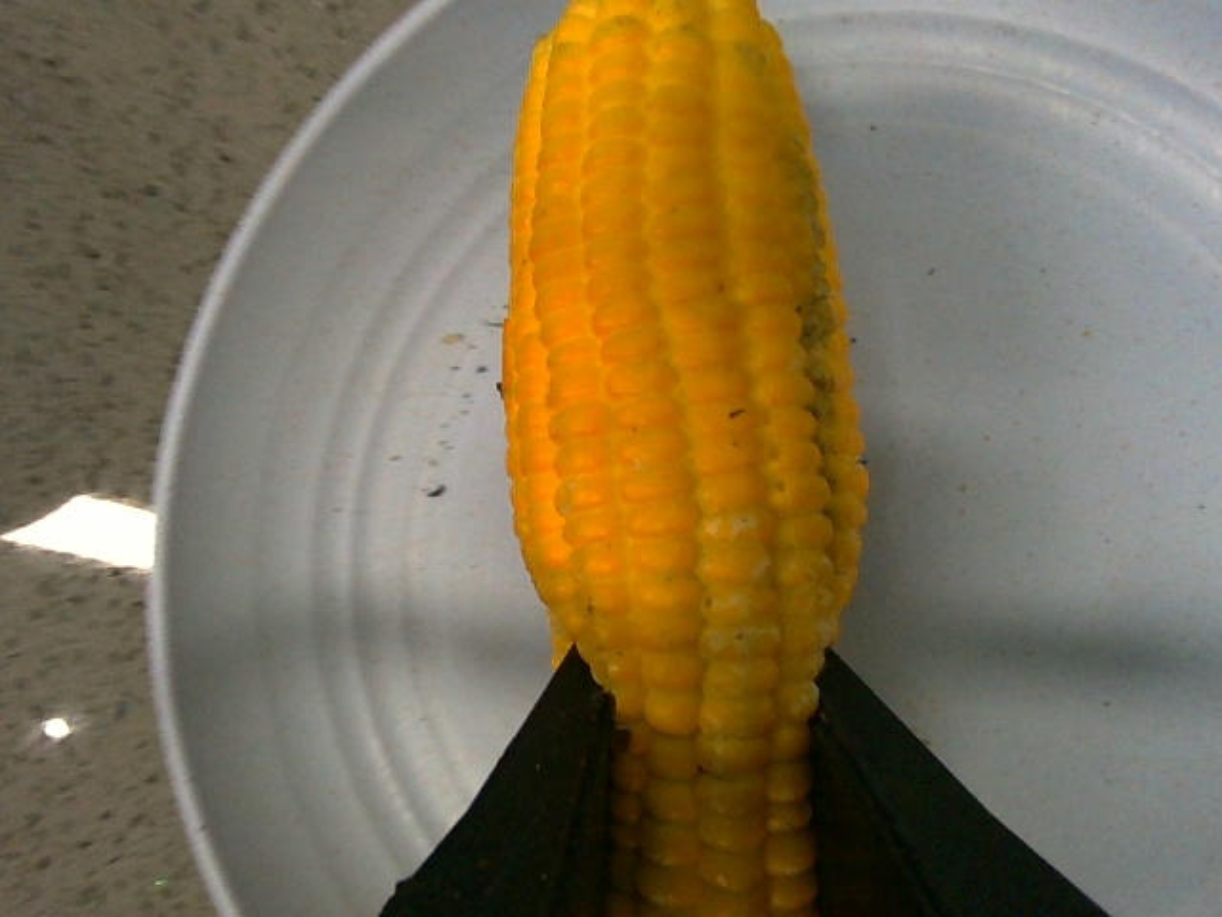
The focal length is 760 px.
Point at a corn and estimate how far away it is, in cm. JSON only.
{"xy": [684, 459], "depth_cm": 7.7}
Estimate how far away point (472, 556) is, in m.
0.14
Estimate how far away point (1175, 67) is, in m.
0.12
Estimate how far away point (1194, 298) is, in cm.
12.5
